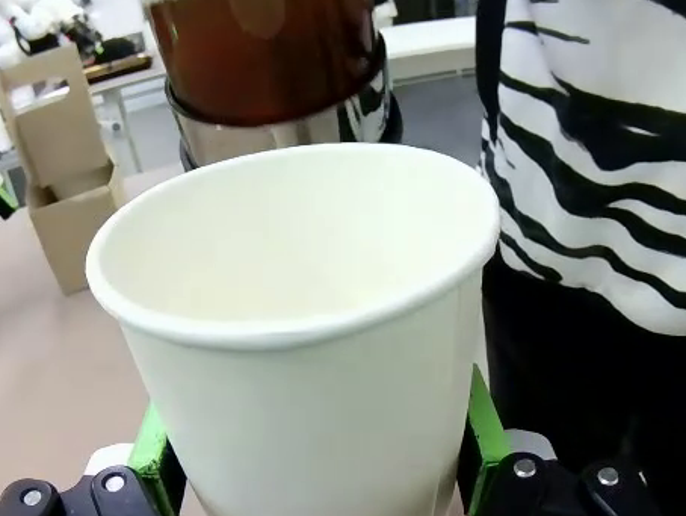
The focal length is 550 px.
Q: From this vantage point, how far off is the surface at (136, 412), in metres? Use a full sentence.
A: The range from the camera to the surface at (136, 412) is 0.340 metres.
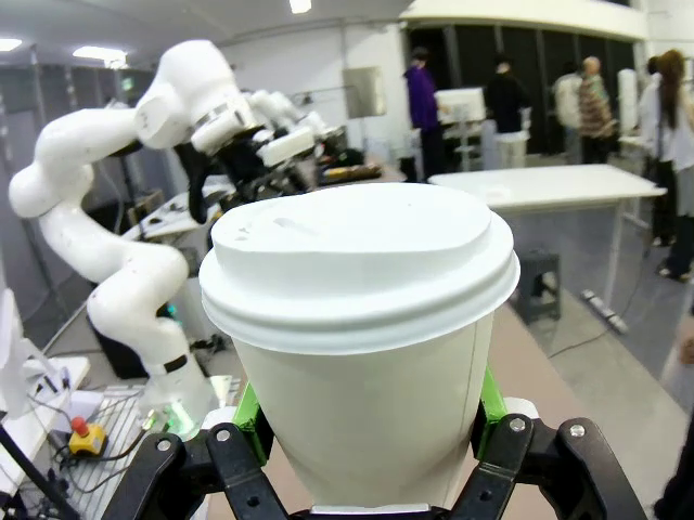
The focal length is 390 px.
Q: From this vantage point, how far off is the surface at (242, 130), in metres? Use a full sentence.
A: The range from the camera to the surface at (242, 130) is 0.482 metres.
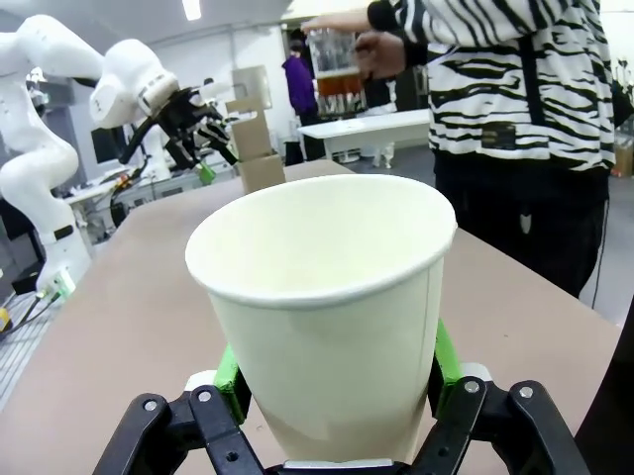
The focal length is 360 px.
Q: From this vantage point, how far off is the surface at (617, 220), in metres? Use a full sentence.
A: The range from the camera to the surface at (617, 220) is 2.161 metres.
